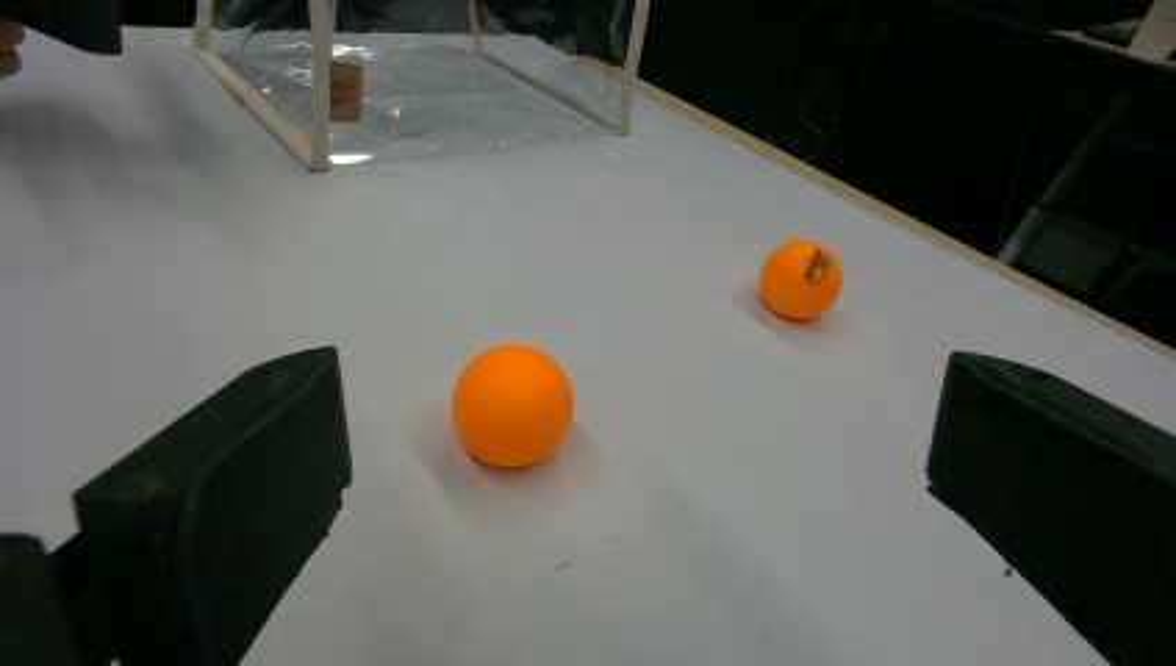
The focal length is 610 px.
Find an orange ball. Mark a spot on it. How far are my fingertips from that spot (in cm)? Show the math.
Where the fingertips would meet: pixel (634, 367), depth ≈ 11.2 cm
Orange ball: pixel (511, 389), depth ≈ 18.6 cm
Forward = object depth - fingertip depth = 18.6 - 11.2 = 7.4 cm
Right of the fingertips ≈ -3.2 cm
Down from the fingertips ≈ 1.1 cm
Distance = √(forward² + right² + down²) = √(7.4² + (-3.2)² + 1.1²) = 8.1 cm
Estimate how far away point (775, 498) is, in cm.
21.8
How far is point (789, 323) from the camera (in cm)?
31.0
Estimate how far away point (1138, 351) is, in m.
0.366
